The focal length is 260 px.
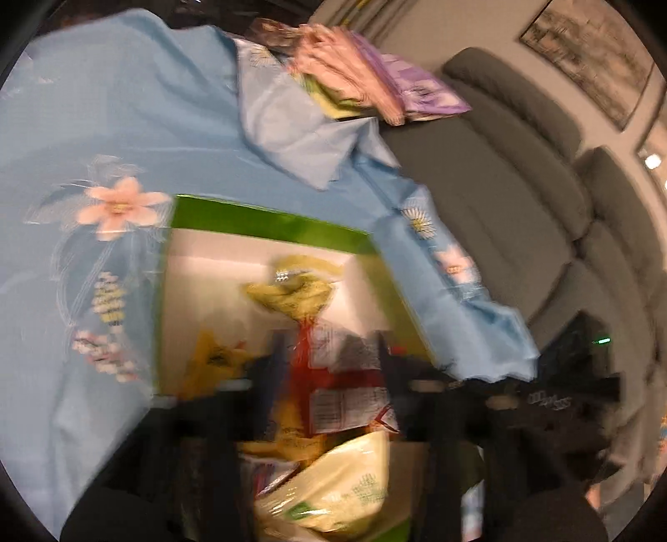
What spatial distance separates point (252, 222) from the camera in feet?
0.690

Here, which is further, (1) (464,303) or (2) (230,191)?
(1) (464,303)

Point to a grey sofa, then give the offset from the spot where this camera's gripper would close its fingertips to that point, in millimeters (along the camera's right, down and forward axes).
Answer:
(542, 175), offset (597, -312, 379)

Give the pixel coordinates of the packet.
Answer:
[342,380]

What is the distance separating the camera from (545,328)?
479 mm

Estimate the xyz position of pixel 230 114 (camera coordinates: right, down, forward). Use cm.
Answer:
(-18.4, -28.2, 36.5)

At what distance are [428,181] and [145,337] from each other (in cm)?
57.2

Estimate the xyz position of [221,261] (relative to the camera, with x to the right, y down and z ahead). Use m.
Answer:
(-0.106, -0.011, 0.226)

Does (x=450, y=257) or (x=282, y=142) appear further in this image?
(x=450, y=257)

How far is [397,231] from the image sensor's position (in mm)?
451

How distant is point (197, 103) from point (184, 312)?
0.368 metres

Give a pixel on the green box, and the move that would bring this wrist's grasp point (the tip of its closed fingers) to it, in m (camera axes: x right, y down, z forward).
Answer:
(267, 221), offset (-0.058, -0.079, 0.085)

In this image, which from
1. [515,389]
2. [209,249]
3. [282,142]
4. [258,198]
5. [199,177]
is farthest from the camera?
[282,142]

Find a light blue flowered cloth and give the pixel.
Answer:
(104, 125)

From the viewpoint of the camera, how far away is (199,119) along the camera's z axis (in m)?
0.337

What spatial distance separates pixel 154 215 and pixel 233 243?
101mm

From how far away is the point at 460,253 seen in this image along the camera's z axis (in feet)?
1.544

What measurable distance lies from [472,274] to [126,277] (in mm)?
556

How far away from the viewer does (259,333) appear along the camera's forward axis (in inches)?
8.11

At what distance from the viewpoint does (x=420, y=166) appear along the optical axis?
0.529 meters

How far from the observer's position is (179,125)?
12.40 inches
